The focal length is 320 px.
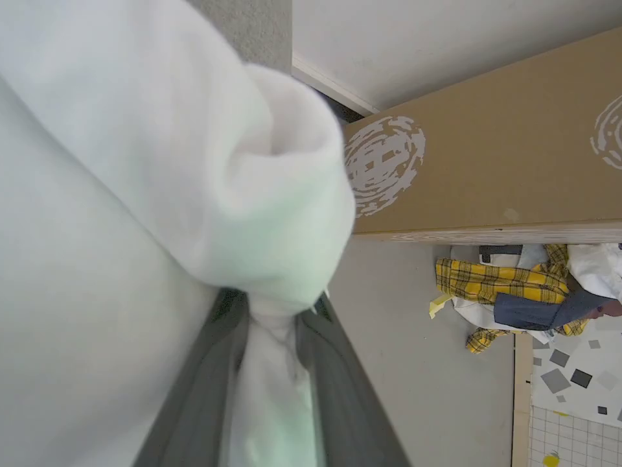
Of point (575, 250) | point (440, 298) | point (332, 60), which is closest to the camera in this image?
point (332, 60)

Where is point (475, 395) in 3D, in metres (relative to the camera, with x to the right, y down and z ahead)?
(0.620, 0.619, 1.283)

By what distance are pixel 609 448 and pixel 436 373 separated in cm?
101.1

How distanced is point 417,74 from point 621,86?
283 mm

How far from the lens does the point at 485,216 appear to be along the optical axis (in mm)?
562

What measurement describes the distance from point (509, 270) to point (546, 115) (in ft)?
1.894

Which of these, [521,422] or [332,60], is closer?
[332,60]

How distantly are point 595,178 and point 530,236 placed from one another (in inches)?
7.21

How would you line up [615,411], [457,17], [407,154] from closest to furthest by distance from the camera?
1. [457,17]
2. [407,154]
3. [615,411]

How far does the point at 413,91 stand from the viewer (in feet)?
2.152

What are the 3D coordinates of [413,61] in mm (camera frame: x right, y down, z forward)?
(173, -293, 564)

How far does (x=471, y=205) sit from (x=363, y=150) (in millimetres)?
246

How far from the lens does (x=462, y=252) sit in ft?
3.640

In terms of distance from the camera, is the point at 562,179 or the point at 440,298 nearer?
the point at 562,179

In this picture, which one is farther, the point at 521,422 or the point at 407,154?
the point at 521,422

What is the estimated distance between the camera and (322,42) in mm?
506

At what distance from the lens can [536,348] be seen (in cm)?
161.4

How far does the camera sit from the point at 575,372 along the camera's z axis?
1515 millimetres

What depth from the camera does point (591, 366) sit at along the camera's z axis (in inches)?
57.97

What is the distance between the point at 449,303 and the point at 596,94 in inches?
32.67

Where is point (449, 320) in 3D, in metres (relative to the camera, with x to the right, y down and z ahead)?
(0.472, 0.301, 1.165)

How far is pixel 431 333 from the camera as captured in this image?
1077mm

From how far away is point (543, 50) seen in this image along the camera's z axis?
54.1cm
